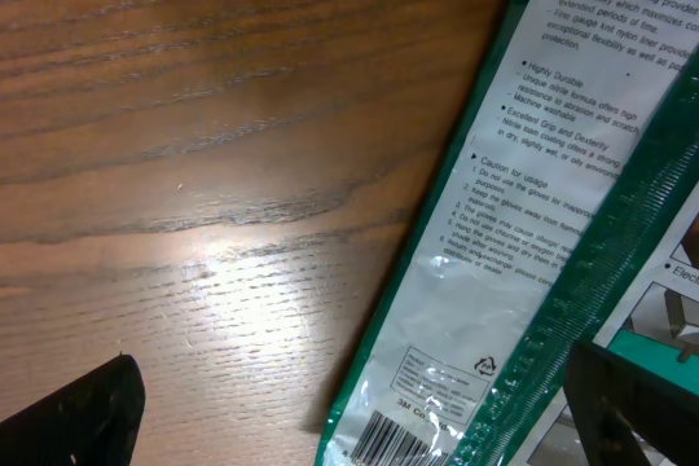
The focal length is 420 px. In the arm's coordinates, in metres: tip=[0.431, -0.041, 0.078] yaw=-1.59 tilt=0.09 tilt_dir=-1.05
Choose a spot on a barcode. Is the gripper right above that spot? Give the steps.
Barcode: pixel (388, 447)
Going straight down, the gripper lands at: (326, 236)
Offset right in the image ≈ 0.025 m
Offset up in the image ≈ -0.090 m
Image right, in the arm's axes = (cos(yaw), sin(yaw)) = (cos(-1.59), sin(-1.59)) = (-0.019, -1.000)
Image up, in the arm's axes = (-sin(yaw), cos(yaw)) = (1.000, -0.019)
Move = offset right × image right + offset up × image up = 0.025 × (-0.019, -1.000) + (-0.090) × (1.000, -0.019) = (-0.090, -0.023) m
Goal = tip + move = (0.431, -0.041) + (-0.090, -0.023) = (0.341, -0.064) m
Distance to move = √((-0.090)² + (-0.023)²) = 0.093 m
Lined up (within 0.02 m)? 0.093 ≥ 0.02, so no
